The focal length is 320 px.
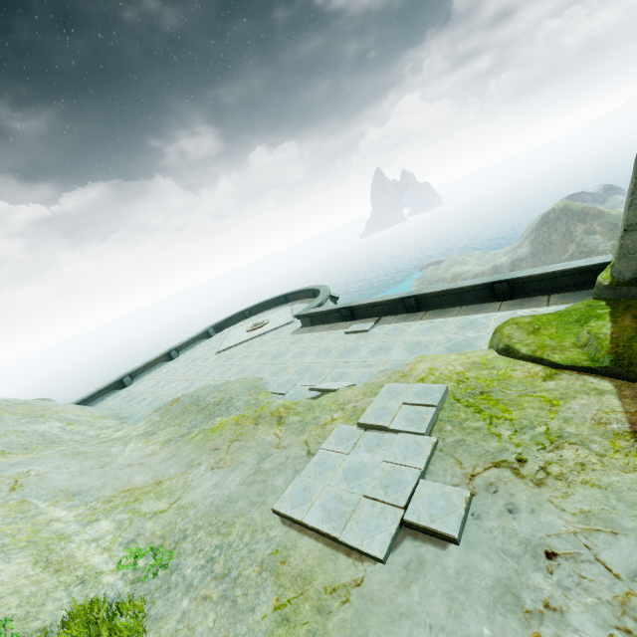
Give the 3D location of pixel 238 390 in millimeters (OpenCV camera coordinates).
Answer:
(-3158, 2844, 12555)

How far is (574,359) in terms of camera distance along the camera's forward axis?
649 cm

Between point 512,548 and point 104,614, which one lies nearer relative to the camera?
point 512,548

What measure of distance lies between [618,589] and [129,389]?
952 inches

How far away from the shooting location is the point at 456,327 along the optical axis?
11.6 meters

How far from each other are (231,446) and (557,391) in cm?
780

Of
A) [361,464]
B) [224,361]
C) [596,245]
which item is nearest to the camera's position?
[361,464]

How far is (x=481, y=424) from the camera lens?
607 centimetres

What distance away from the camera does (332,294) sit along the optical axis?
22.7 meters

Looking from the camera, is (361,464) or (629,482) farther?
(361,464)

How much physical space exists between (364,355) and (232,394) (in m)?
5.35

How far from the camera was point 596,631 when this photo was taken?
3.12 metres

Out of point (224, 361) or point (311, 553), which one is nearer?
point (311, 553)

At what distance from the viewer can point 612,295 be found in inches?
325

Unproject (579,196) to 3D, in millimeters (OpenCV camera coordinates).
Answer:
(41836, -19523, 51000)

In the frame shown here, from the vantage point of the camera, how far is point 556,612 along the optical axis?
3346mm

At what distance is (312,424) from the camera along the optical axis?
828cm

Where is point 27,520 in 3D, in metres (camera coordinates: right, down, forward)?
(-6.32, 4.37, 6.91)

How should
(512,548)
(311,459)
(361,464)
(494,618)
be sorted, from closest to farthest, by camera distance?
1. (494,618)
2. (512,548)
3. (361,464)
4. (311,459)

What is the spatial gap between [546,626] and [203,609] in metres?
4.46

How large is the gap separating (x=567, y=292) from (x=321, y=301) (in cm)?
1270

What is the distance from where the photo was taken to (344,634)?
151 inches

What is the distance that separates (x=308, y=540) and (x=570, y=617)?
3.40 meters
